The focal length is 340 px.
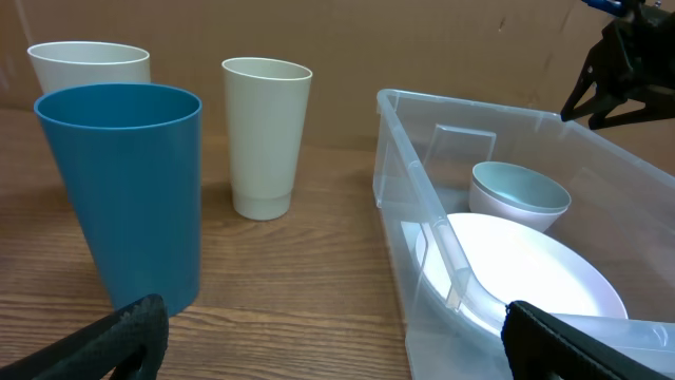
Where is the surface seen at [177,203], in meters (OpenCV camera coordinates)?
(-0.105, 0.008, 0.223)

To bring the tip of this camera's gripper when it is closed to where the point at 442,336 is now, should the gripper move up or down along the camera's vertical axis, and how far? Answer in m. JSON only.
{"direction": "down", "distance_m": 0.059}

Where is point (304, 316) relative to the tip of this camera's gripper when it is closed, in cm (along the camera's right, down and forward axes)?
(-2.9, 7.3, 19.6)

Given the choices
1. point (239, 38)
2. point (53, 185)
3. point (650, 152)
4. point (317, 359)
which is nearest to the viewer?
point (317, 359)

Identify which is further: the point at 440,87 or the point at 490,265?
the point at 440,87

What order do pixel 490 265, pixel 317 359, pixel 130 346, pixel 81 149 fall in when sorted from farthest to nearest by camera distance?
pixel 490 265, pixel 317 359, pixel 81 149, pixel 130 346

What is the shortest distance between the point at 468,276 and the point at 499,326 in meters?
0.03

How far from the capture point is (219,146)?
1.823 feet

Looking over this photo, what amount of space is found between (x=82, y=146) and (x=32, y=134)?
1.495 feet

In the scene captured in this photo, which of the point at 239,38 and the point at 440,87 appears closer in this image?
the point at 239,38

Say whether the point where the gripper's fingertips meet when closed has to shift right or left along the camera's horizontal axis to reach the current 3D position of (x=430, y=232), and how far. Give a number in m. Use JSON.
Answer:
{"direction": "right", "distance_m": 0.059}

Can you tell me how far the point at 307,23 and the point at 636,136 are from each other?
0.63 meters

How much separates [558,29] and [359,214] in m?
0.43

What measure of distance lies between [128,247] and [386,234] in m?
0.27

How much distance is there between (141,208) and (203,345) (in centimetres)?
11.6

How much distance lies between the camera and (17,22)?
501 mm

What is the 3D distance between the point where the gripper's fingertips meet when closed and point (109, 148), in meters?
0.16

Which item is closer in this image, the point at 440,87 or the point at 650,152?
the point at 440,87

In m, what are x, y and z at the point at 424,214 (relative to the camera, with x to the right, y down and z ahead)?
(0.058, 0.016, 0.231)

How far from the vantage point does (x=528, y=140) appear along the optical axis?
0.50 m

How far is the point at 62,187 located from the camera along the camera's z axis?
1.312ft

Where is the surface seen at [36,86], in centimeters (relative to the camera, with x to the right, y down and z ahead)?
(-49.0, -17.0, 54.9)

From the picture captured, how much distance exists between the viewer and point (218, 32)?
514mm

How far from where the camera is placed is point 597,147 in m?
0.42

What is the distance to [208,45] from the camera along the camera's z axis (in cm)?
52.4

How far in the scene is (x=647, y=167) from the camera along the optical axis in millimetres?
358

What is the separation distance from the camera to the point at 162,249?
0.23 metres
